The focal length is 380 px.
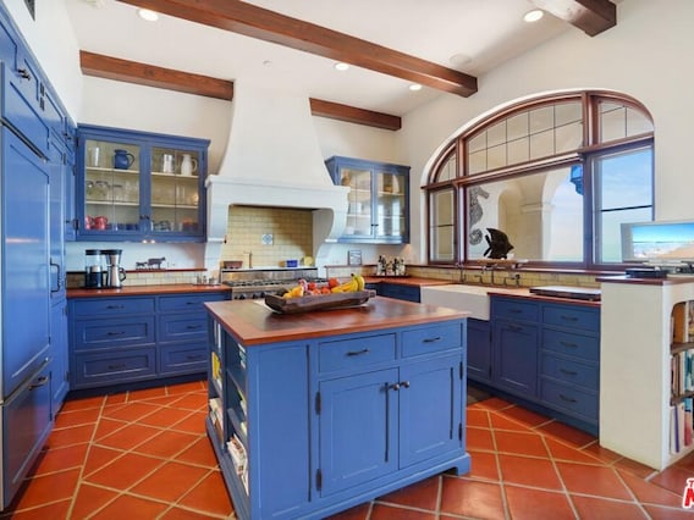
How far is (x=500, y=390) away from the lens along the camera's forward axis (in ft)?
10.5

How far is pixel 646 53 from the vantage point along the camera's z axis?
2666mm

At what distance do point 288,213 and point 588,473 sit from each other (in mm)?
3812

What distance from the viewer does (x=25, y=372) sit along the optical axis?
1.96 meters

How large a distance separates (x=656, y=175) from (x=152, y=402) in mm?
4275

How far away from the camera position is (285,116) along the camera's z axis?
4363 millimetres

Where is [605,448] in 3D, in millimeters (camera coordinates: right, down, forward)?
(1632, 1191, 2360)

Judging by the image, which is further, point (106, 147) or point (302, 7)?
point (106, 147)

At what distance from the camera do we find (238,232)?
4459 millimetres

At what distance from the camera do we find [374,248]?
542cm

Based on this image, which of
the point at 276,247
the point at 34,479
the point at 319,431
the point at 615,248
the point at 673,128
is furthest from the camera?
the point at 276,247

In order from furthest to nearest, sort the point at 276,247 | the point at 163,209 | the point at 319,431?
1. the point at 276,247
2. the point at 163,209
3. the point at 319,431

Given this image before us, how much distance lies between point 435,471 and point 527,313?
151 cm

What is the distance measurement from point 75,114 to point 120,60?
2.33 feet

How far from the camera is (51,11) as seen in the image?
265 cm

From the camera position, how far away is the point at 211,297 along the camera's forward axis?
3731 millimetres

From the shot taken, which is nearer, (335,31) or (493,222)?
(335,31)

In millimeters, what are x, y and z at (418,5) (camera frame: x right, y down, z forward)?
(542, -1928, 2846)

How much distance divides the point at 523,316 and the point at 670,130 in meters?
1.62

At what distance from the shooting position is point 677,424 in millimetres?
2199

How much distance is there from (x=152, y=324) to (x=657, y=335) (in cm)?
378

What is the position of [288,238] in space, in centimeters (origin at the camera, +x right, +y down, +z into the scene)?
(-73, -27, 477)

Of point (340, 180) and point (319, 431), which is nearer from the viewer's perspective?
point (319, 431)
